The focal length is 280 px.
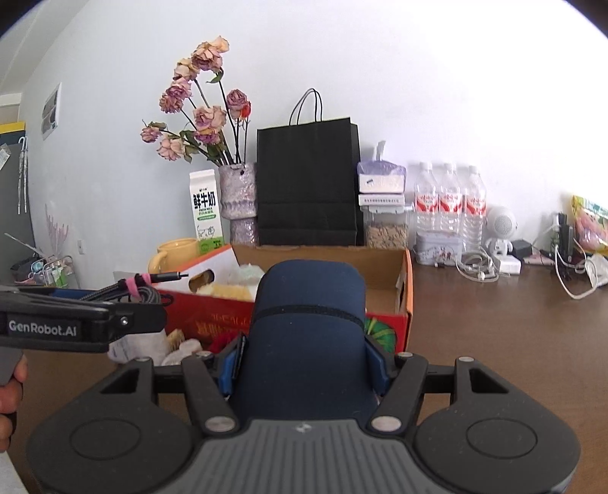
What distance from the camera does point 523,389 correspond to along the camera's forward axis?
0.20m

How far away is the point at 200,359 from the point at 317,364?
4.4 centimetres

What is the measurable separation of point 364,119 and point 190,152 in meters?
0.46

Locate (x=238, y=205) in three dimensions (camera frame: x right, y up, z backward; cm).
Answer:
(-17.5, 17.9, -71.3)

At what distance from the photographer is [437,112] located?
568mm

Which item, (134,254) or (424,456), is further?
(134,254)

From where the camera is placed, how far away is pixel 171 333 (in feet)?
1.03

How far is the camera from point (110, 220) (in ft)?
3.67

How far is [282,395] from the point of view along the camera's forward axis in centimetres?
9.7

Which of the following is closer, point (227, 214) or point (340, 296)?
point (340, 296)

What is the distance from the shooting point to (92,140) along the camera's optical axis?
102.0cm

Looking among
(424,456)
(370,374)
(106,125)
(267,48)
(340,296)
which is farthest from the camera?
(106,125)

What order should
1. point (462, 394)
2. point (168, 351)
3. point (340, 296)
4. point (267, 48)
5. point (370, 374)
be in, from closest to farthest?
1. point (462, 394)
2. point (370, 374)
3. point (340, 296)
4. point (168, 351)
5. point (267, 48)

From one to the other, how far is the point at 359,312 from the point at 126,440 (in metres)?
0.11

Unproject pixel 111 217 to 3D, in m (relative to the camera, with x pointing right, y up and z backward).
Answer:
(-0.933, 0.275, -1.109)

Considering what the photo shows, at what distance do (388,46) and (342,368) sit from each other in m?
0.80

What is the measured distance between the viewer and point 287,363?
106 millimetres

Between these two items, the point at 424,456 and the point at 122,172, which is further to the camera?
the point at 122,172

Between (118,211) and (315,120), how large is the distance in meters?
0.99

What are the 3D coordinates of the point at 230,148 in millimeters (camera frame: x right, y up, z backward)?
(-213, 359, -728)

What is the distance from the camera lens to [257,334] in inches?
4.83

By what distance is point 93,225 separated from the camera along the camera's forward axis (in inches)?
46.90

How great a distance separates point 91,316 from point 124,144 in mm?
1231
